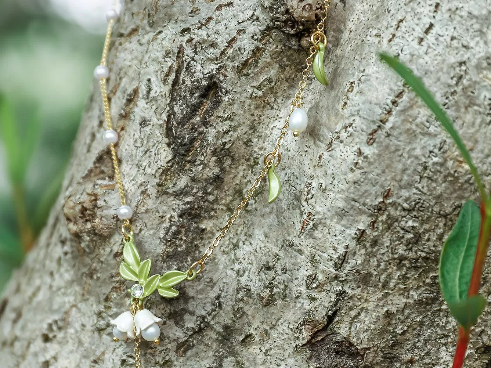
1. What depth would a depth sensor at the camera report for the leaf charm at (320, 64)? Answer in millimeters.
266 mm.
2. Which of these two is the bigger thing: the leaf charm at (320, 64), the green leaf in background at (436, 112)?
The green leaf in background.
